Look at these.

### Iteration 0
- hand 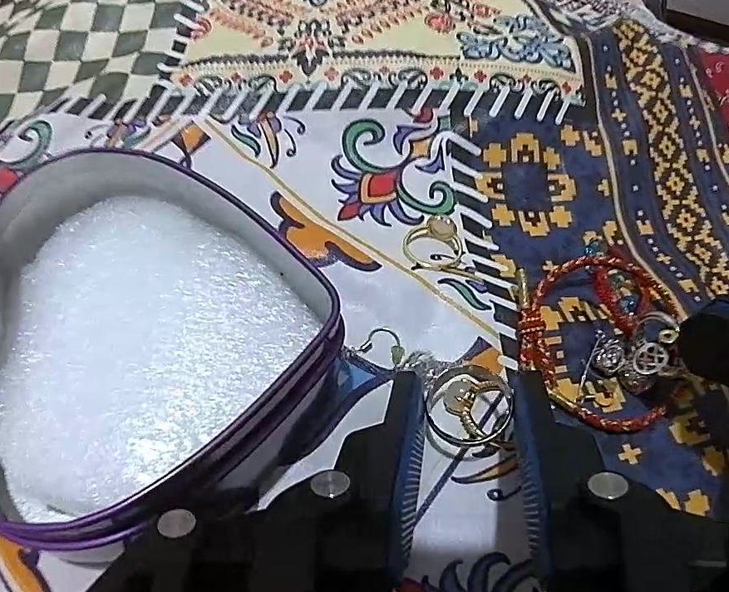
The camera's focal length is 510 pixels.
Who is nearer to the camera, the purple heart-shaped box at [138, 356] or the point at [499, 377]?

The purple heart-shaped box at [138, 356]


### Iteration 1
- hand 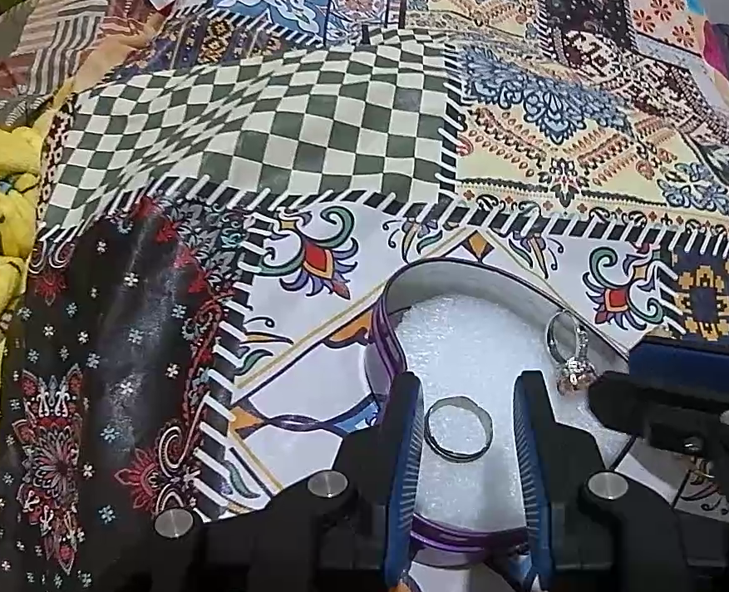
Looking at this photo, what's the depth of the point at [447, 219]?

Roughly 22.9 cm

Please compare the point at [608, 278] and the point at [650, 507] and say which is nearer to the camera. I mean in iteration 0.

The point at [650, 507]

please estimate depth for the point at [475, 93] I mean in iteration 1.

Roughly 25.8 cm

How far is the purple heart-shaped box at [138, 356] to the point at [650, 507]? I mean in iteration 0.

Roughly 10.5 cm

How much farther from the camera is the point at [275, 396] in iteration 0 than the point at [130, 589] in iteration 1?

3.6 cm

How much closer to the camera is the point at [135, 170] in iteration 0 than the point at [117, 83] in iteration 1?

17.5 cm

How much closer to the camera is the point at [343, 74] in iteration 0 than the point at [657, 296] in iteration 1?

4.5 cm

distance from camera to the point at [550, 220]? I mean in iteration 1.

Roughly 23.0 cm

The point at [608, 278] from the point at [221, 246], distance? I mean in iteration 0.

Roughly 12.5 cm

